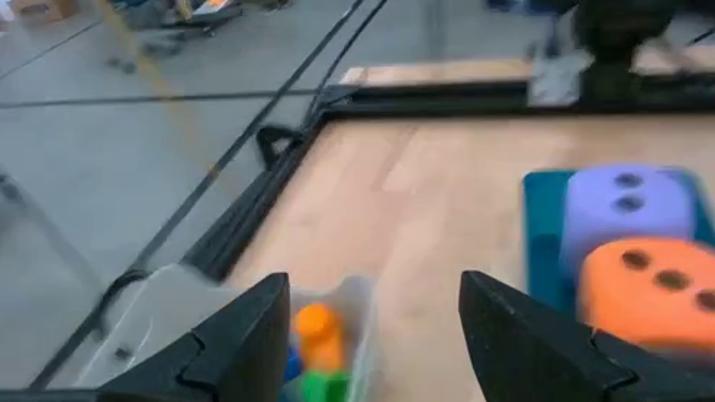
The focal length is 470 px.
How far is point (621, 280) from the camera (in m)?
0.29
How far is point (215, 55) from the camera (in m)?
3.85
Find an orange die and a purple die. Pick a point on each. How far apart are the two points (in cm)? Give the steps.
Orange die: at (663, 292), depth ≈ 27.3 cm
Purple die: at (628, 201), depth ≈ 33.5 cm
Gap in the image plane ≈ 5.8 cm
Depth gap = 33.5 - 27.3 = 6.2 cm
Distance = √(gap in the image plane² + depth gap²) = √(5.8² + 6.2²) = 8.5 cm
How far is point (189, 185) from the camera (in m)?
2.38
